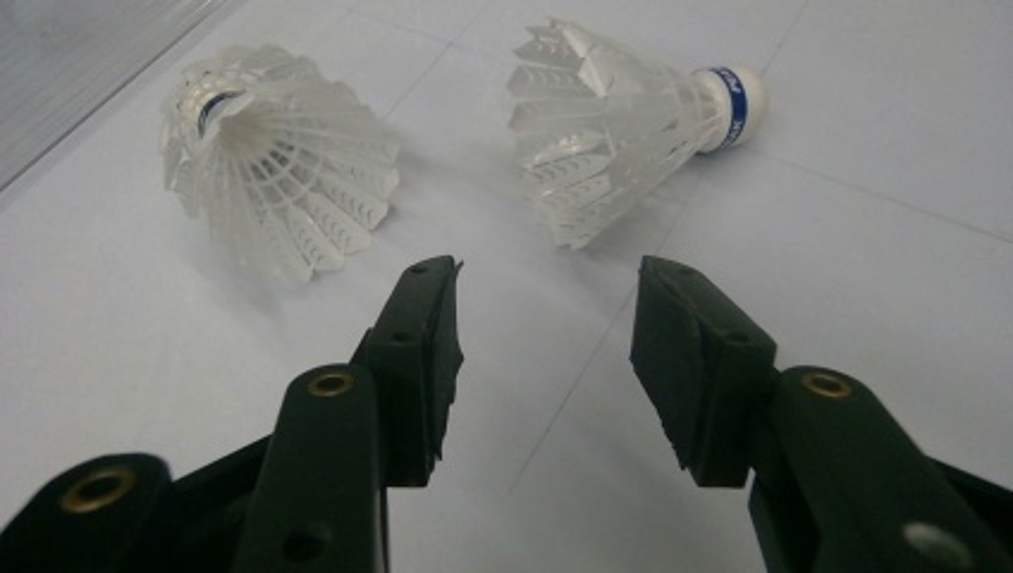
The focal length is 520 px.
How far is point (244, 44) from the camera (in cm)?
24.5
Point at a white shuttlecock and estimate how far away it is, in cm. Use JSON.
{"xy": [617, 115], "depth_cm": 12.9}
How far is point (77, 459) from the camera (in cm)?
16.1
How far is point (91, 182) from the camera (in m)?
0.22
